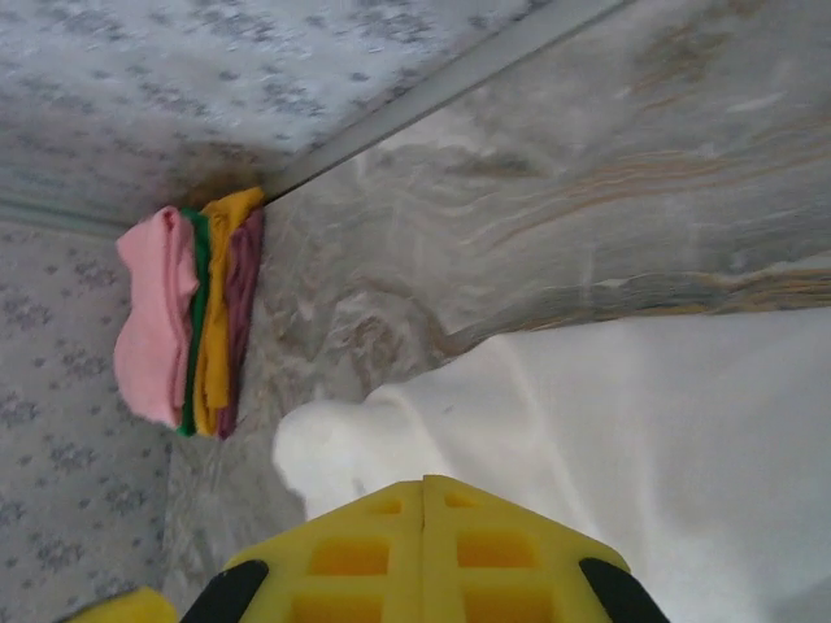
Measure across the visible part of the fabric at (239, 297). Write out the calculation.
Physical size ≈ 20.0 cm
Edges: (226, 438), (248, 217)
Size in the image = √((248 - 226)² + (438 - 217)²) = 222 px
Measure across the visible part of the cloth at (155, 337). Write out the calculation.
Physical size ≈ 18.5 cm
Edges: (153, 420), (158, 213)
Size in the image = √((158 - 153)² + (420 - 213)²) = 207 px
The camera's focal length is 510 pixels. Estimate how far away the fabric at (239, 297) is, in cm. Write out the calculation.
Distance from the camera = focal length × physical size / size in the image = 510 × 20.0 / 222 = 45.9 cm
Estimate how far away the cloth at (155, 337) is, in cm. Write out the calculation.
Distance from the camera = focal length × physical size / size in the image = 510 × 18.5 / 207 = 45.6 cm
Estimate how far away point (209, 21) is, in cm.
27.7
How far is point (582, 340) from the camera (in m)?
0.180
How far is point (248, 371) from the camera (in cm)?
45.2
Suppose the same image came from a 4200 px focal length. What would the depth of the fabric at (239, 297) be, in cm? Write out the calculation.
Distance from the camera = focal length × physical size / size in the image = 4200 × 20.0 / 222 = 378.4 cm
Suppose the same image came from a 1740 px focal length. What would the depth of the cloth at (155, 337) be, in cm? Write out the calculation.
Distance from the camera = focal length × physical size / size in the image = 1740 × 18.5 / 207 = 155.5 cm
